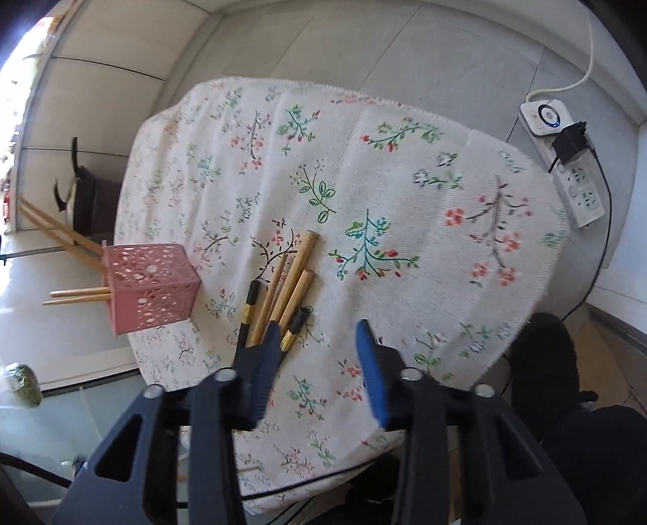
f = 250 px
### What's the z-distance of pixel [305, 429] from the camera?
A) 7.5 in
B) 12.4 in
A

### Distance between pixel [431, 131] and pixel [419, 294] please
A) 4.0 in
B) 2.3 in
A

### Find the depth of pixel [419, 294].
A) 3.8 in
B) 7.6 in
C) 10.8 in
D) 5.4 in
D

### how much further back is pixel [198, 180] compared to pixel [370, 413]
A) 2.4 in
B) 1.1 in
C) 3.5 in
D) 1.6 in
C

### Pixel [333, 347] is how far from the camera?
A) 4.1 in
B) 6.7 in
B

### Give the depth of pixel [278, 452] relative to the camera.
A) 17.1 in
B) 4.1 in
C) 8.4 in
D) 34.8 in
C

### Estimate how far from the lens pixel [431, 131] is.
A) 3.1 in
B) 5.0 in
B

